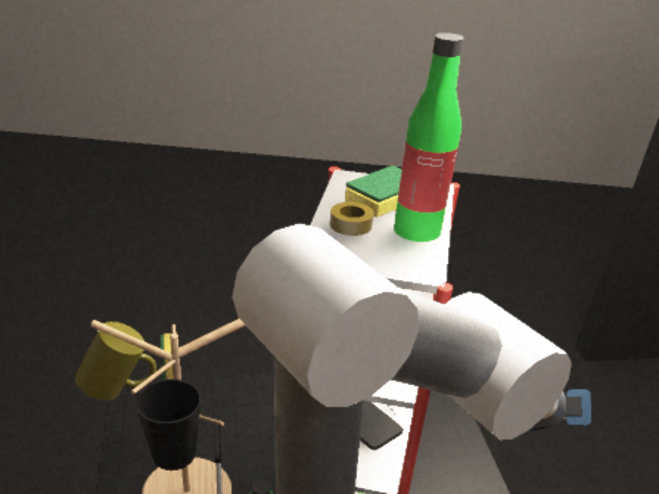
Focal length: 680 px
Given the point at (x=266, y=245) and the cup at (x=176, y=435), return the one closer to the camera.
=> the point at (x=266, y=245)
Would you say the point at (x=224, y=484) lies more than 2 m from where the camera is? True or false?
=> false
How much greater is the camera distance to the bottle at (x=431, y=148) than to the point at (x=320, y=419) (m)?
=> about 0.233 m
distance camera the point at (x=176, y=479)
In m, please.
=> about 1.137 m
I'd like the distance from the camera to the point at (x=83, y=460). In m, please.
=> about 2.247 m
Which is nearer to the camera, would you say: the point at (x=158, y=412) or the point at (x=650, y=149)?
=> the point at (x=158, y=412)
